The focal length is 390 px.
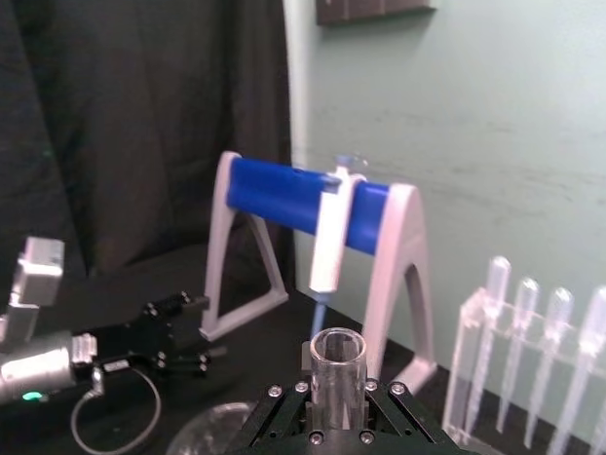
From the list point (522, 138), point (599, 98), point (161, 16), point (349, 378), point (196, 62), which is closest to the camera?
point (349, 378)

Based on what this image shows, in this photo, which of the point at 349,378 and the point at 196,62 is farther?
the point at 196,62

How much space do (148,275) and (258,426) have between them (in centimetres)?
74.2

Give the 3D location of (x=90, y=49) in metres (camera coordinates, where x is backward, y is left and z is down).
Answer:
(-0.675, 0.378, -0.317)

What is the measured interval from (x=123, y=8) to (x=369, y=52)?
0.48 m

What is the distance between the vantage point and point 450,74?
0.69 m

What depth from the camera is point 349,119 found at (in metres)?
0.89

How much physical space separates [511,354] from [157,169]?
2.396ft

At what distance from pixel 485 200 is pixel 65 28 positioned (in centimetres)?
79.9

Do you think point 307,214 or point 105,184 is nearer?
point 307,214

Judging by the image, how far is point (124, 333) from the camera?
41.4 cm

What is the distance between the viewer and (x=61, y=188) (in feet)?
2.34

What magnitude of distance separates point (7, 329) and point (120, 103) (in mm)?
534

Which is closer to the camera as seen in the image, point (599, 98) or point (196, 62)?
point (599, 98)

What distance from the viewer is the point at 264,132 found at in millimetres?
949

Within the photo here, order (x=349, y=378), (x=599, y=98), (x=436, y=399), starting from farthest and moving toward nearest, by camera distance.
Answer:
(x=599, y=98), (x=436, y=399), (x=349, y=378)

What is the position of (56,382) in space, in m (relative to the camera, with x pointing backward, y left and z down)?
(-0.366, 0.237, 0.149)

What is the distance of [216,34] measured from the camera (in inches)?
31.54

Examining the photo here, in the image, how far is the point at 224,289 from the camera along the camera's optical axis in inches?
29.11

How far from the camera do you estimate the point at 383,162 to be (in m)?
0.86

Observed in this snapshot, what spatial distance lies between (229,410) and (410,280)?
0.23 m

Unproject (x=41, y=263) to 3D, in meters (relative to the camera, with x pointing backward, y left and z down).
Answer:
(-0.294, 0.202, 0.028)

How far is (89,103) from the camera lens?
2.296 ft
